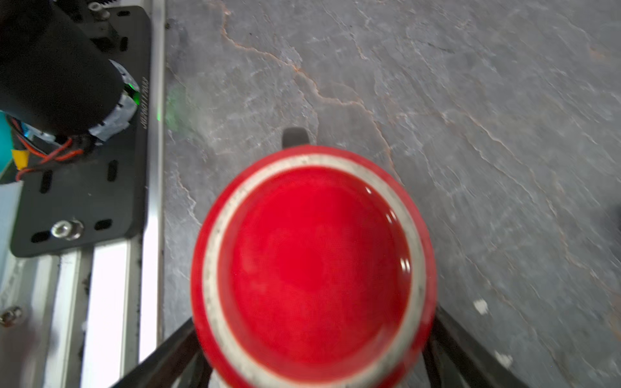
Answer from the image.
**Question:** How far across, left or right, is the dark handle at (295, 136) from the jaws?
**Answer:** Left: 1.7 centimeters.

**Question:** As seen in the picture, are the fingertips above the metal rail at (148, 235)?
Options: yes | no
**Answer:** no

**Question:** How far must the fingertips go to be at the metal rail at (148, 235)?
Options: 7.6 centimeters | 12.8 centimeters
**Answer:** 12.8 centimeters

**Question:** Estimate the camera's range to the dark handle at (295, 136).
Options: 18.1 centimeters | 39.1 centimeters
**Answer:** 18.1 centimeters

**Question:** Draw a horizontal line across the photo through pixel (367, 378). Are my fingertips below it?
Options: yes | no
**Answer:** no

